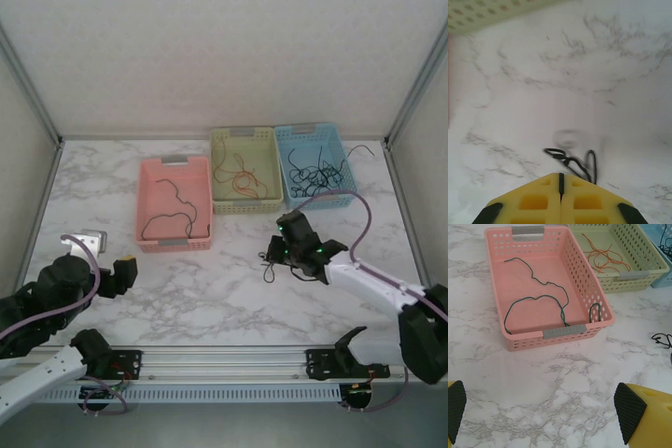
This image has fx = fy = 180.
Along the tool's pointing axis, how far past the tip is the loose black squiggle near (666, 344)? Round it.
around 30 centimetres
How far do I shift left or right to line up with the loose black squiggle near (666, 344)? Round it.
30 centimetres to the right
